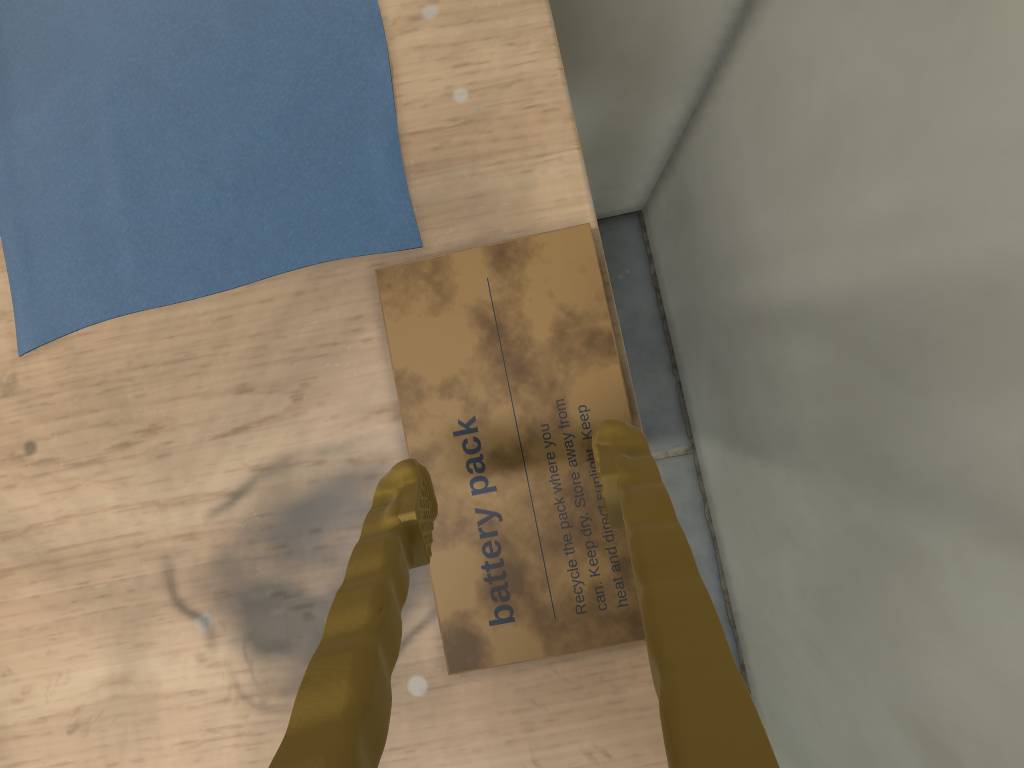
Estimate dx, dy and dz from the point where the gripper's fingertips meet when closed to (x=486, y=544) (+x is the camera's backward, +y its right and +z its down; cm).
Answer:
(-4.8, -1.3, 4.4)

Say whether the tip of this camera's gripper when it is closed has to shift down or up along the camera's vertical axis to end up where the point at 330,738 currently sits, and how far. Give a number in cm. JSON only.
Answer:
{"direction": "down", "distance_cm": 1.9}

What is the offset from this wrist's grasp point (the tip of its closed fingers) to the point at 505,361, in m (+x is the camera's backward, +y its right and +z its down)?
(-0.052, -0.004, -0.044)

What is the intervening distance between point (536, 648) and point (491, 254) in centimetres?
19.0

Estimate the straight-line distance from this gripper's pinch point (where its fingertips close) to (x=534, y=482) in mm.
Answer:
51

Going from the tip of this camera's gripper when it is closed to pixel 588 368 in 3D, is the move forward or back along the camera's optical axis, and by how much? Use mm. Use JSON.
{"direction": "forward", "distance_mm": 50}

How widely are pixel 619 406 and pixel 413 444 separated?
101mm

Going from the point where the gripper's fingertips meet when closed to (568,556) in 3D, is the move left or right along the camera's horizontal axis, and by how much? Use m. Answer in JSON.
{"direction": "right", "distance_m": 0.026}

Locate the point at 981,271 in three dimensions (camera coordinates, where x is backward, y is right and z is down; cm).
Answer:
(-34.9, 35.8, -8.6)

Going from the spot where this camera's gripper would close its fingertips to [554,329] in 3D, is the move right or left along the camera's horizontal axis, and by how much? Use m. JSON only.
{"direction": "right", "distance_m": 0.020}

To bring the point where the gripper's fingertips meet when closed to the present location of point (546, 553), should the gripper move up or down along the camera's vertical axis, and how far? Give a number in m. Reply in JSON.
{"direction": "down", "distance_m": 0.047}

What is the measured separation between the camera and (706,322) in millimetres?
881

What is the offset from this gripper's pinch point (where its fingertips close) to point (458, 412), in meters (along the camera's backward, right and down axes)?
(-0.052, -0.027, -0.019)

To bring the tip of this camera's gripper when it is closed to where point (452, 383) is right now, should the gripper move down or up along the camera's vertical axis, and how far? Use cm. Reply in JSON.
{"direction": "up", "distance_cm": 3.3}

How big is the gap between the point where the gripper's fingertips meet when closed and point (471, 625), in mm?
96

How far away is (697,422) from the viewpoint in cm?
104.5

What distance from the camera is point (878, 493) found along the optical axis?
1.666 feet

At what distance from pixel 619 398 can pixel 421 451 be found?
99mm

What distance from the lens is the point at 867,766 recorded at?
0.639 meters

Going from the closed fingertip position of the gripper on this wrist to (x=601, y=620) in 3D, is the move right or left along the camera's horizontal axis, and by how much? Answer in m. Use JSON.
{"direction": "right", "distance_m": 0.041}
